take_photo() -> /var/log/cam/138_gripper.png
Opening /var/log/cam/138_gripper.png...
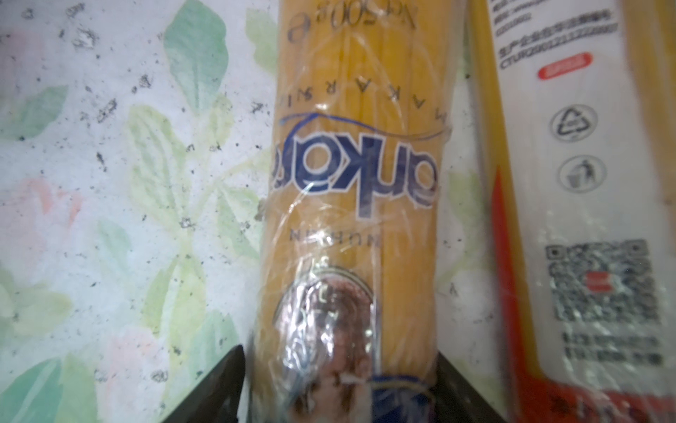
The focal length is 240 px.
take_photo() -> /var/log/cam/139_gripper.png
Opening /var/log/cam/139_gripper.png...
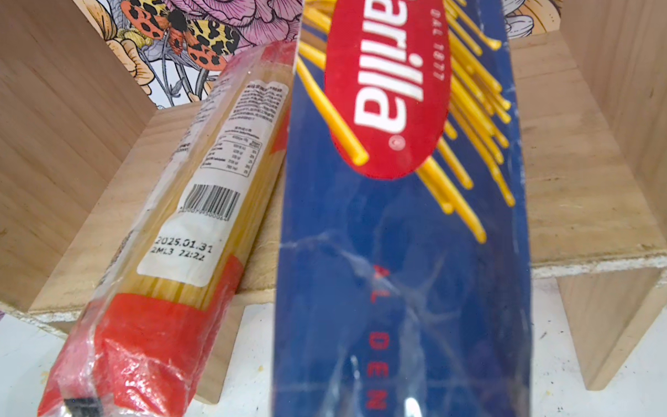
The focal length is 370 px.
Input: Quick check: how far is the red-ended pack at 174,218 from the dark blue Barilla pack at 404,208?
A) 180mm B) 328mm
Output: A
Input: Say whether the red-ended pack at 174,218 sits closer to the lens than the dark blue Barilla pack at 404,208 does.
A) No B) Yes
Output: A
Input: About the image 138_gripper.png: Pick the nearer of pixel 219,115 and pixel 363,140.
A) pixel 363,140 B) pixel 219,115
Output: A
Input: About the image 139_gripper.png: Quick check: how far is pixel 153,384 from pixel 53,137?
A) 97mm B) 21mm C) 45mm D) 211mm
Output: D
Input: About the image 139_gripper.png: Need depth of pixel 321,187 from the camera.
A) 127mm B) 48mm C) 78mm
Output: C
